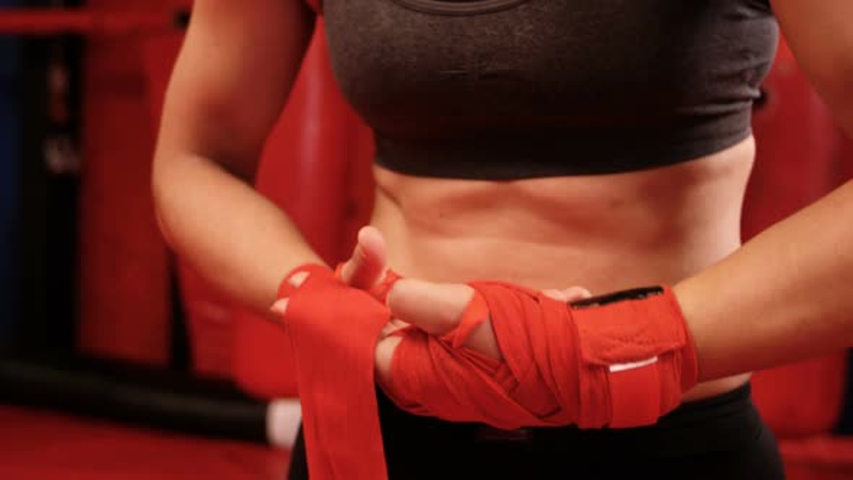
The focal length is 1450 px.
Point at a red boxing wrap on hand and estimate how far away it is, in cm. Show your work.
Pixel: (551, 363)
Opposite edges: (392, 372), (693, 354)
Size in pixels = √((693 - 392)² + (372 - 354)²) = 302 px
True size ≈ 18.0 cm
Distance from the camera = focal length · true size / size in pixels = 1450 · 18.0 / 302 = 86.4 cm
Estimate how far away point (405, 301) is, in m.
0.879
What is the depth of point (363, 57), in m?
0.985
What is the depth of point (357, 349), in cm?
90.5
